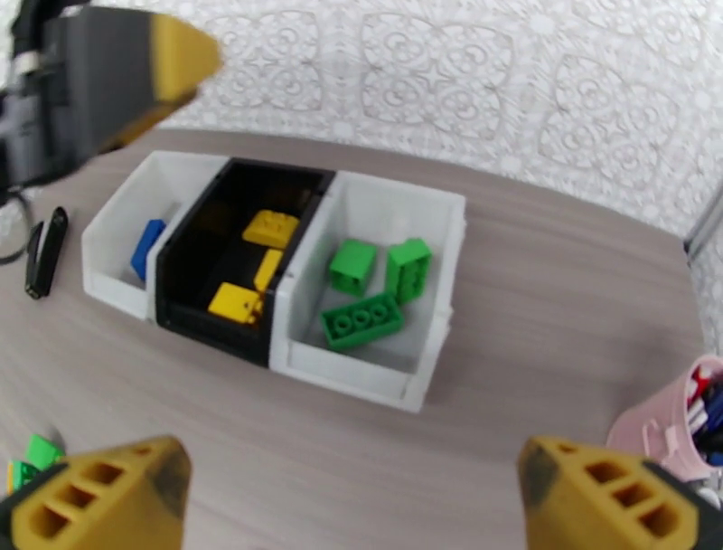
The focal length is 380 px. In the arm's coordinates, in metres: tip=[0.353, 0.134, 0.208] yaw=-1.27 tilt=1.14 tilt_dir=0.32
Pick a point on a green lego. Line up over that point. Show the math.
Green lego: at (352, 325)
Where the gripper would land: (372, 504)
Error right in the image ≈ -0.014 m
Error up in the image ≈ 0.149 m
Image right, in the arm's axes = (cos(yaw), sin(yaw)) = (cos(-1.27), sin(-1.27)) = (0.296, -0.955)
Image up, in the arm's axes = (-sin(yaw), cos(yaw)) = (0.955, 0.296)
Move = error right × image right + error up × image up = -0.014 × (0.296, -0.955) + 0.149 × (0.955, 0.296) = (0.138, 0.057) m
New position = tip + move = (0.353, 0.134) + (0.138, 0.057) = (0.491, 0.191) m
Length of the move = √(0.138² + 0.057²) = 0.149 m
Lined up before moving (within 0.02 m)? 0.149 ≥ 0.02, so no
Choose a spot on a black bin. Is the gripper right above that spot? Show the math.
Black bin: at (204, 254)
Where the gripper would land: (372, 504)
Error right in the image ≈ -0.159 m
Error up in the image ≈ 0.219 m
Image right, in the arm's axes = (cos(yaw), sin(yaw)) = (cos(-1.27), sin(-1.27)) = (0.296, -0.955)
Image up, in the arm's axes = (-sin(yaw), cos(yaw)) = (0.955, 0.296)
Move = error right × image right + error up × image up = -0.159 × (0.296, -0.955) + 0.219 × (0.955, 0.296) = (0.162, 0.217) m
New position = tip + move = (0.353, 0.134) + (0.162, 0.217) = (0.515, 0.351) m
Length of the move = √(0.162² + 0.217²) = 0.271 m
Lined up (within 0.02 m)? 0.271 ≥ 0.02, so no
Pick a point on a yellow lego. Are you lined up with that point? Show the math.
Yellow lego: at (272, 228)
Where the gripper would land: (372, 504)
Error right in the image ≈ -0.095 m
Error up in the image ≈ 0.257 m
Image right, in the arm's axes = (cos(yaw), sin(yaw)) = (cos(-1.27), sin(-1.27)) = (0.296, -0.955)
Image up, in the arm's axes = (-sin(yaw), cos(yaw)) = (0.955, 0.296)
Move = error right × image right + error up × image up = -0.095 × (0.296, -0.955) + 0.257 × (0.955, 0.296) = (0.217, 0.167) m
New position = tip + move = (0.353, 0.134) + (0.217, 0.167) = (0.570, 0.301) m
Length of the move = √(0.217² + 0.167²) = 0.274 m
Lined up (within 0.02 m)? 0.274 ≥ 0.02, so no
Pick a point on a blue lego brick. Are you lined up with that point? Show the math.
Blue lego brick: at (146, 237)
Where the gripper would land: (372, 504)
Error right in the image ≈ -0.241 m
Error up in the image ≈ 0.246 m
Image right, in the arm's axes = (cos(yaw), sin(yaw)) = (cos(-1.27), sin(-1.27)) = (0.296, -0.955)
Image up, in the arm's axes = (-sin(yaw), cos(yaw)) = (0.955, 0.296)
Move = error right × image right + error up × image up = -0.241 × (0.296, -0.955) + 0.246 × (0.955, 0.296) = (0.164, 0.303) m
New position = tip + move = (0.353, 0.134) + (0.164, 0.303) = (0.517, 0.437) m
Length of the move = √(0.164² + 0.303²) = 0.345 m
Lined up (within 0.02 m)? 0.345 ≥ 0.02, so no
